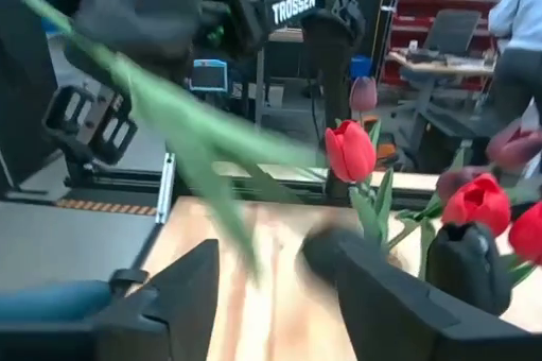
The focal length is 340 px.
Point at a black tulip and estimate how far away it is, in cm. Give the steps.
Pixel: (468, 272)
Edge pixels: (432, 243), (510, 282)
Apparent size = sqrt((510 - 432)^2 + (282 - 243)^2) = 87 px
Physical size ≈ 3.6 cm
Depth = focal length * physical size / apparent size = 340 * 3.6 / 87 = 14.1 cm
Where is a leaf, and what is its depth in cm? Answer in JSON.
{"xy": [362, 205], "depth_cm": 28.0}
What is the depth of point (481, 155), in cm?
207.6
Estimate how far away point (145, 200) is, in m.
0.795
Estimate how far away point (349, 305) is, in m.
0.092
